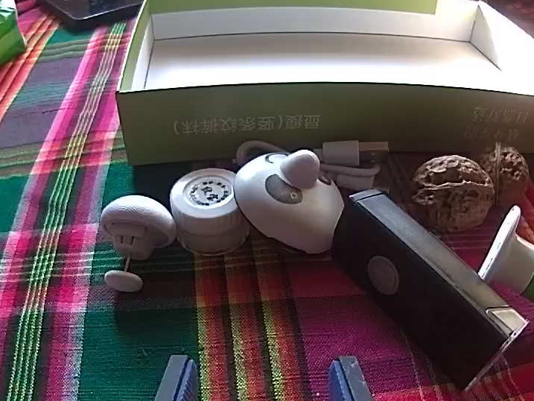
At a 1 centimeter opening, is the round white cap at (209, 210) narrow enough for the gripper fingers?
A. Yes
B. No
B. No
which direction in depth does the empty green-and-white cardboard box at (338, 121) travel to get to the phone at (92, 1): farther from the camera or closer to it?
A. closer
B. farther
B. farther
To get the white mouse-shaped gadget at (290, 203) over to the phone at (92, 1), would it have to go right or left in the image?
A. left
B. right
A. left
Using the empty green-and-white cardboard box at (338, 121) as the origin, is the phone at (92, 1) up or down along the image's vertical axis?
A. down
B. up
B. up
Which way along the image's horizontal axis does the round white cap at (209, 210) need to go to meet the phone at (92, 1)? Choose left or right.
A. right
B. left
B. left
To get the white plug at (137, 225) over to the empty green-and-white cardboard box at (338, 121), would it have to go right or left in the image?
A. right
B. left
A. right
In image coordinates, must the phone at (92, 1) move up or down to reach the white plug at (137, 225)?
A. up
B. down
B. down
